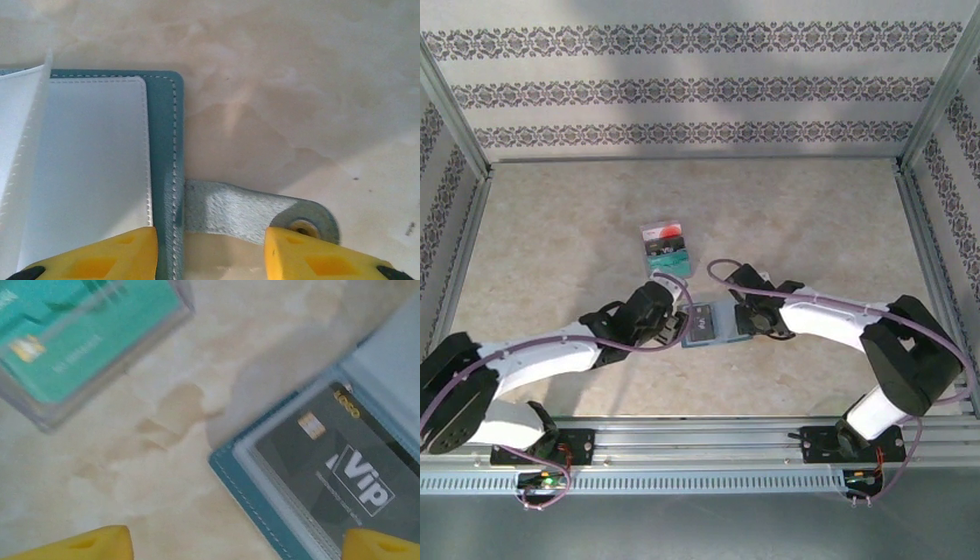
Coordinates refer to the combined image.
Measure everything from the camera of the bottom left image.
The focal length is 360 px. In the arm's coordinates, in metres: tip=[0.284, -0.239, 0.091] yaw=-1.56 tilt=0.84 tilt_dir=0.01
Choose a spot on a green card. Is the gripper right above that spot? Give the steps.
Green card: pixel (57, 311)
Where the gripper would land: (234, 553)
Offset right in the picture ≈ -0.085 m
Offset up in the picture ≈ 0.104 m
Picture right, in the arm's axes = (cos(yaw), sin(yaw)) = (cos(-1.56), sin(-1.56)) = (0.011, -1.000)
Picture up, in the arm's axes = (-sin(yaw), cos(yaw)) = (1.000, 0.011)
Move = offset right * picture right + offset up * picture up = -0.085 * (0.011, -1.000) + 0.104 * (1.000, 0.011) = (0.103, 0.086) m
Target = tip + move = (0.284, -0.239) + (0.103, 0.086) = (0.387, -0.153) m
Distance to move = sqrt(0.103^2 + 0.086^2) = 0.134 m
Lined up (within 0.02 m)? 0.134 >= 0.02, so no
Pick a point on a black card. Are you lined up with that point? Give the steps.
Black card: pixel (359, 475)
Where the gripper would land: (234, 553)
Offset right in the picture ≈ 0.056 m
Offset up in the picture ≈ 0.032 m
Picture right, in the arm's axes = (cos(yaw), sin(yaw)) = (cos(-1.56), sin(-1.56)) = (0.011, -1.000)
Picture up, in the arm's axes = (-sin(yaw), cos(yaw)) = (1.000, 0.011)
Move = offset right * picture right + offset up * picture up = 0.056 * (0.011, -1.000) + 0.032 * (1.000, 0.011) = (0.033, -0.056) m
Target = tip + move = (0.284, -0.239) + (0.033, -0.056) = (0.317, -0.295) m
Distance to move = sqrt(0.033^2 + (-0.056)^2) = 0.065 m
Lined up (within 0.02 m)? 0.065 >= 0.02, so no
